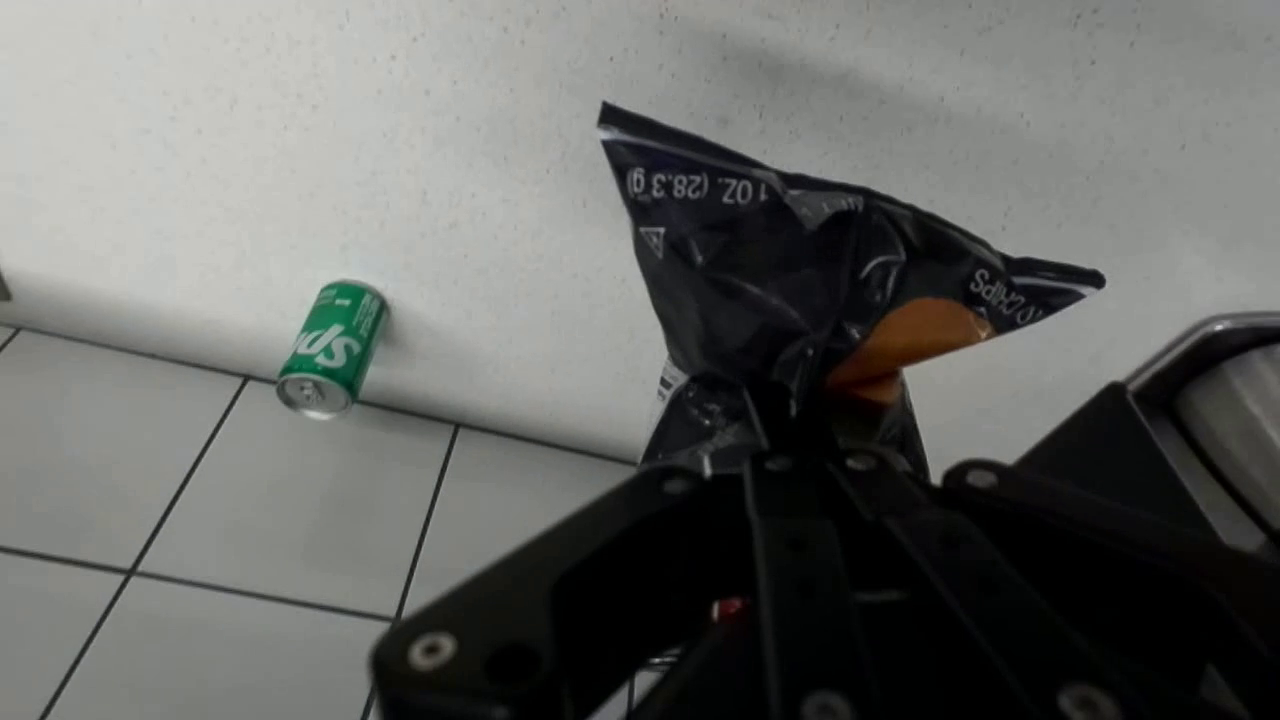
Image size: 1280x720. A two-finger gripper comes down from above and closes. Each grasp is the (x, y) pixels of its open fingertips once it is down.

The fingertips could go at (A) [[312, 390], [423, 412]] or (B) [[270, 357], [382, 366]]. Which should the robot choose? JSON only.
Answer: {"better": "B", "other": "slips"}

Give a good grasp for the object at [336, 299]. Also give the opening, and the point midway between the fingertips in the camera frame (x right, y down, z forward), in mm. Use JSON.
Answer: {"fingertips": [[277, 345], [377, 387]], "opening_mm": 78, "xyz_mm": [-247, 12, 567]}

